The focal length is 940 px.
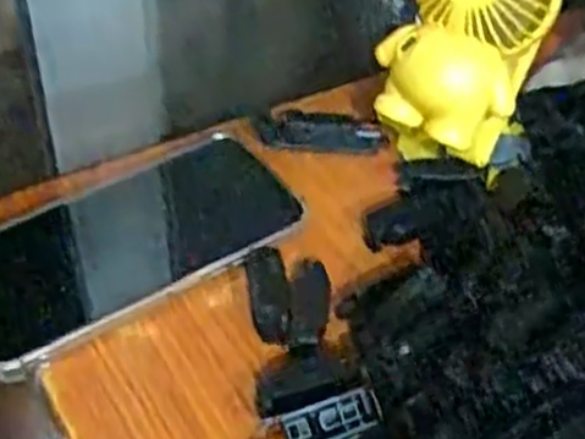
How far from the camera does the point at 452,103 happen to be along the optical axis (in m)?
0.432

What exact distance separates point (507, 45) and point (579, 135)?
7.5 cm

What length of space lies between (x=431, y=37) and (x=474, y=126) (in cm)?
4.7

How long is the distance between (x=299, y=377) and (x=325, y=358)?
1.5cm

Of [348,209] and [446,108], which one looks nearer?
[446,108]

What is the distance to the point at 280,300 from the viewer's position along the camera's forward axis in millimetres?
442

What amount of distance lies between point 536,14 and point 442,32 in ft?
0.168

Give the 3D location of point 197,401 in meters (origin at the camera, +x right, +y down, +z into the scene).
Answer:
(-0.041, 0.078, 0.409)

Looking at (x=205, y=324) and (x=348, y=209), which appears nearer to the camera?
(x=205, y=324)

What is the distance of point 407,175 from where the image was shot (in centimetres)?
50.9

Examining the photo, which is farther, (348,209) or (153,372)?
(348,209)

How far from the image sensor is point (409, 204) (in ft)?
1.620

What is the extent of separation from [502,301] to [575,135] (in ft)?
0.408

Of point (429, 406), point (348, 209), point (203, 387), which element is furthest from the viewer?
point (348, 209)

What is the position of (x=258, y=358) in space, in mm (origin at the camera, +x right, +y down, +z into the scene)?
(-15, 63, 425)

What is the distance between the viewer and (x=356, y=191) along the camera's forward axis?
0.509 meters

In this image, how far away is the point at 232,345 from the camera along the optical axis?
42.8 centimetres

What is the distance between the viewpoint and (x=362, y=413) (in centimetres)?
37.9

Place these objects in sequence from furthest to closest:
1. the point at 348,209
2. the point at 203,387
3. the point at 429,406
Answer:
the point at 348,209 → the point at 203,387 → the point at 429,406

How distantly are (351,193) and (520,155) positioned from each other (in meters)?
0.096

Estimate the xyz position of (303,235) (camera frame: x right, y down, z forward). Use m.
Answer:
(0.006, 0.008, 0.482)

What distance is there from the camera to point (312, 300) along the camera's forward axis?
0.441 m

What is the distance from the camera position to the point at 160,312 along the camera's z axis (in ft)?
1.429
